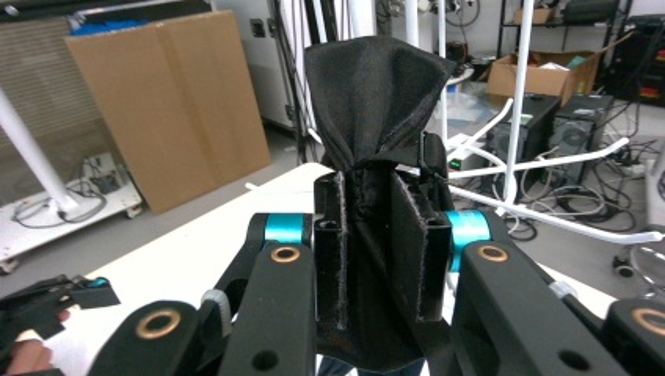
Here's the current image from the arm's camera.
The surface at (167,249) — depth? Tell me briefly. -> Approximately 0.54 meters.
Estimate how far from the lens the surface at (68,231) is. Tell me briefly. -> 1.69 meters from the camera.
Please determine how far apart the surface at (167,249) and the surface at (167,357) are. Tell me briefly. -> Just about 0.55 meters.
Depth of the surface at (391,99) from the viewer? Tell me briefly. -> The camera is 0.12 meters from the surface at (391,99).
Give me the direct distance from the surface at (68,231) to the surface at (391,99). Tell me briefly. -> Looks like 2.08 meters.
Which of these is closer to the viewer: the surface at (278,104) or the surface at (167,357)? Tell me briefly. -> The surface at (167,357) is closest.
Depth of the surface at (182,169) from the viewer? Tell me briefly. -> Somewhere near 1.88 meters.
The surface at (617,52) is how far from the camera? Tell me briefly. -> Estimated at 2.18 meters.
